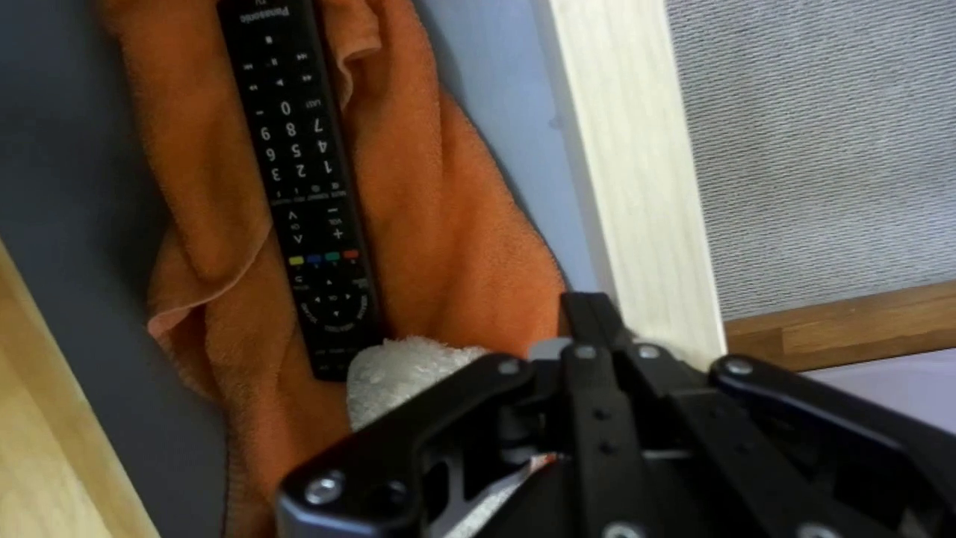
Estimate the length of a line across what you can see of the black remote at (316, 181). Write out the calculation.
Physical size ≈ 4.9 cm
Edges: (266, 195), (352, 172)
Size in the image = √((352 − 266)² + (195 − 172)²) = 89 px
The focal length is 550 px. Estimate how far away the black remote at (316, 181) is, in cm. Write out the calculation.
Distance = focal length × physical size ÷ size in the image = 550 × 4.9 ÷ 89 = 30.3 cm
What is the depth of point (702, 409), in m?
0.098
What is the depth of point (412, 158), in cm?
28.9
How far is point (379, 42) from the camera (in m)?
0.273
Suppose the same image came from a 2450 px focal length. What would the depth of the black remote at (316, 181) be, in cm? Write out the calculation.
Distance = focal length × physical size ÷ size in the image = 2450 × 4.9 ÷ 89 = 134.9 cm
